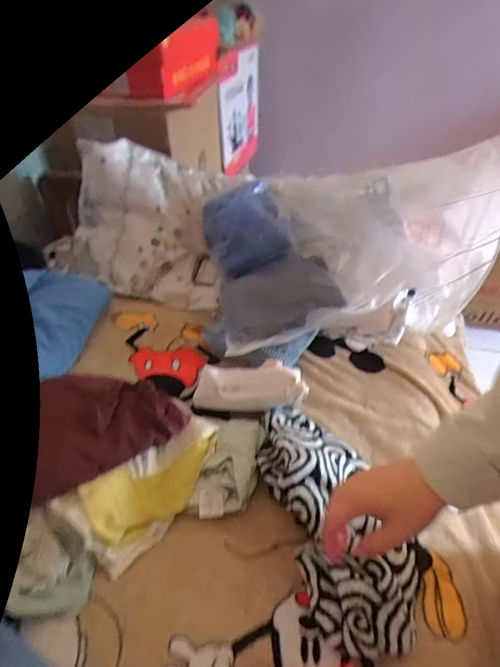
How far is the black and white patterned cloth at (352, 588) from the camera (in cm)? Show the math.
Opposite edges: (300, 410), (360, 666)
True size ≈ 31.0 cm
Size in pixels = sqrt((360 - 300)^2 + (666 - 410)^2) = 263 px
Focal length ≈ 420 px
Depth = focal length * true size / size in pixels = 420 * 31.0 / 263 = 49.5 cm
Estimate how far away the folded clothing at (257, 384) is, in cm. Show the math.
Opposite edges: (193, 393), (308, 388)
True size ≈ 17.2 cm
Size in pixels = sqrt((308 - 193)^2 + (393 - 388)^2) = 115 px
Depth = focal length * true size / size in pixels = 420 * 17.2 / 115 = 62.8 cm
